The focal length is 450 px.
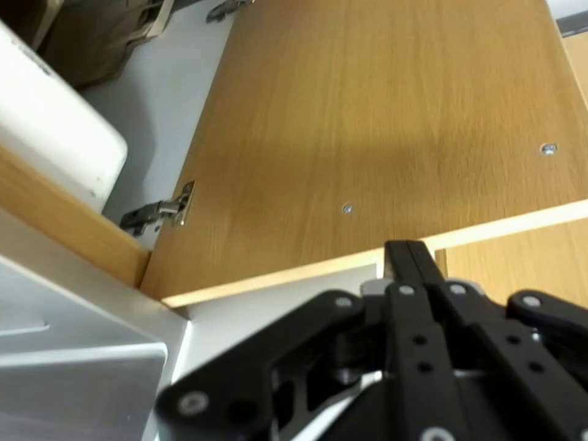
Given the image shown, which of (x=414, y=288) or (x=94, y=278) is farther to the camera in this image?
(x=94, y=278)

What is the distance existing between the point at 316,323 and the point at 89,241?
407mm

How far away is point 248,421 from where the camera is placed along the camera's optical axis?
0.088m

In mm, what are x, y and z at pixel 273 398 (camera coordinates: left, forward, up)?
(4, 94, -37)

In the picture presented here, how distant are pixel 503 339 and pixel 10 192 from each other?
0.424 meters

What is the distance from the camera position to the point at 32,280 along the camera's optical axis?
0.391 metres

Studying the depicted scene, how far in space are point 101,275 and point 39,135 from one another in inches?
6.72

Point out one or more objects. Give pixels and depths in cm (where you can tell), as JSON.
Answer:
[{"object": "door", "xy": [392, 123]}, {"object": "cabinet", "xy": [171, 92], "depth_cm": 77.6}]

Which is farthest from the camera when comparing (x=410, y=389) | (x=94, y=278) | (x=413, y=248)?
(x=94, y=278)

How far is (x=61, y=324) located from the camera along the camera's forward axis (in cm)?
46.5

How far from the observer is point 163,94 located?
78.5cm

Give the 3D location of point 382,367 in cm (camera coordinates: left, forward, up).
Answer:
(-2.5, 12.6, -4.2)

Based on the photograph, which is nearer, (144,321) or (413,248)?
(413,248)

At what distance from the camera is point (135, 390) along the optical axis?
48.9cm

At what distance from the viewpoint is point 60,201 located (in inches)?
17.49

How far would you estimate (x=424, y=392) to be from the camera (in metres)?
0.079

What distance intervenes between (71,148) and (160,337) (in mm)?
236

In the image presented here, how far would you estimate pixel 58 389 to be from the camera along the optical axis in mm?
531
